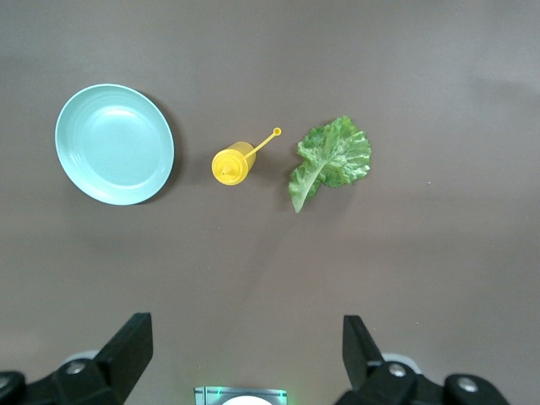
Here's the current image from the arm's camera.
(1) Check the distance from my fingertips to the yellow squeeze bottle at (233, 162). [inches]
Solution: 10.9
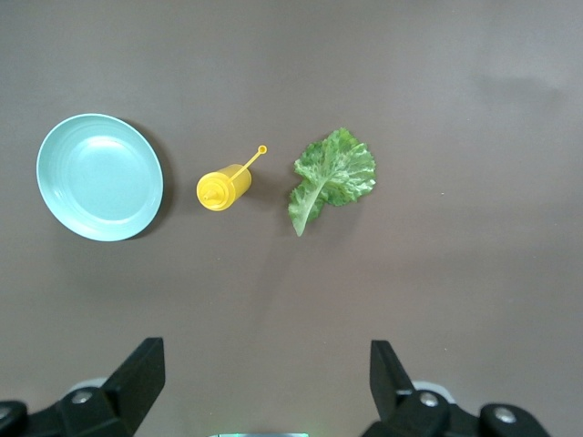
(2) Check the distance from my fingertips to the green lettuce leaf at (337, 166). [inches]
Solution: 16.2
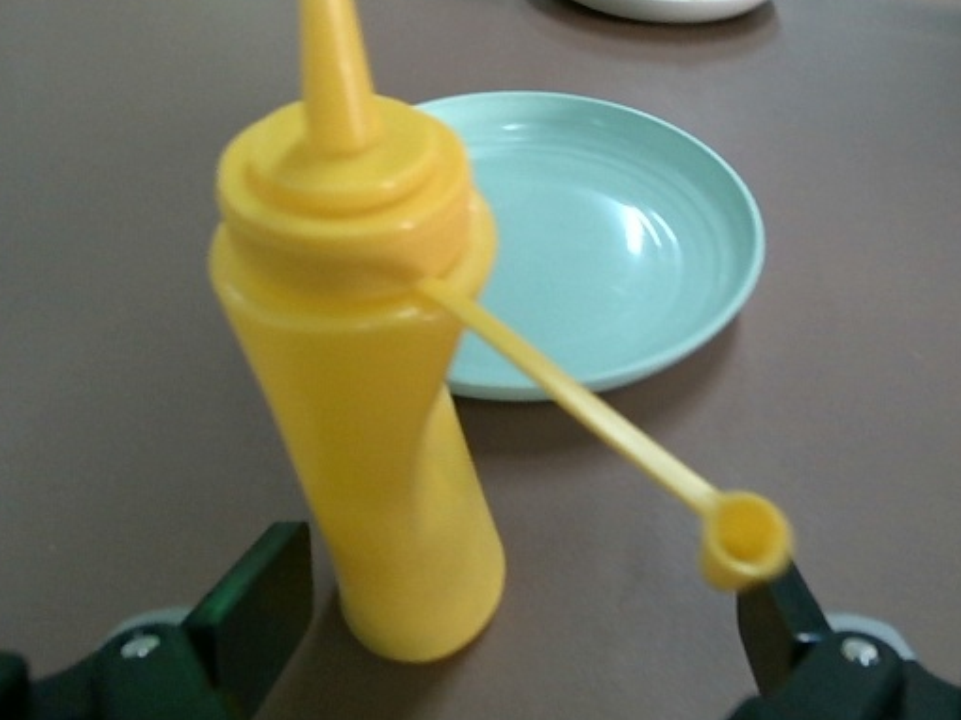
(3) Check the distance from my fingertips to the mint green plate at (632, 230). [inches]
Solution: 7.5
